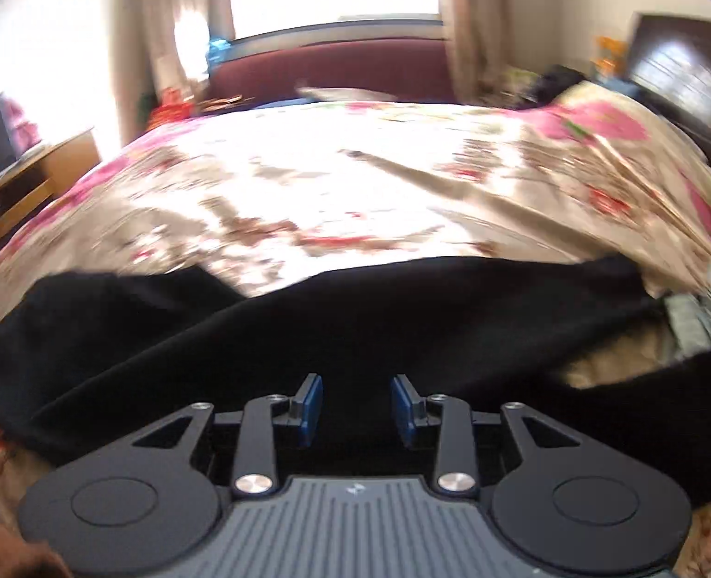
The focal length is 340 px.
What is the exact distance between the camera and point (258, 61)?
188.3 centimetres

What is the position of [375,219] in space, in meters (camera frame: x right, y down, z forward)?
(0.026, -0.092, 0.446)

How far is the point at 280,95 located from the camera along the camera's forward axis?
1.978 m

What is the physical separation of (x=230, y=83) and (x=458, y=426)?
8.325 ft

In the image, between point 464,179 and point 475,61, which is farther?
point 475,61

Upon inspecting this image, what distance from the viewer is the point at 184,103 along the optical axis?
1922 millimetres

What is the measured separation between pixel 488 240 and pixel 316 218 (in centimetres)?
22.5

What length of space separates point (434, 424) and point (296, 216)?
0.416 meters

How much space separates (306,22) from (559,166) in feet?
7.303

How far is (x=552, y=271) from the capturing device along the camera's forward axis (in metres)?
0.294

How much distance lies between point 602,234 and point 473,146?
37.0 centimetres

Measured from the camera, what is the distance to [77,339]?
0.822 ft

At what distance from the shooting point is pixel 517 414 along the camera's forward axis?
0.079 metres

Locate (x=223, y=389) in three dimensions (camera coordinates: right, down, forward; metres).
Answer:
(-0.091, 0.069, 0.217)

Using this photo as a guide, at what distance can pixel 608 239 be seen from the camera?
38.9cm

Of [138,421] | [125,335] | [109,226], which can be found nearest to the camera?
[138,421]

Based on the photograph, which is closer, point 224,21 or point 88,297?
point 88,297

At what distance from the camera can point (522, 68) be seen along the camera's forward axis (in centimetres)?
169.6

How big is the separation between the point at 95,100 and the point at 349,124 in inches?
81.48

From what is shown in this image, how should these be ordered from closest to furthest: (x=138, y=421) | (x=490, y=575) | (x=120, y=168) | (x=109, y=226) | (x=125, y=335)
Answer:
(x=490, y=575)
(x=138, y=421)
(x=125, y=335)
(x=109, y=226)
(x=120, y=168)

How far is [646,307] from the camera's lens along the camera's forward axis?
26.4 centimetres

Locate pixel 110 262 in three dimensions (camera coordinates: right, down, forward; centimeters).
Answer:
(-34.7, -4.1, 39.8)

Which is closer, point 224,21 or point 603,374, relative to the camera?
point 603,374
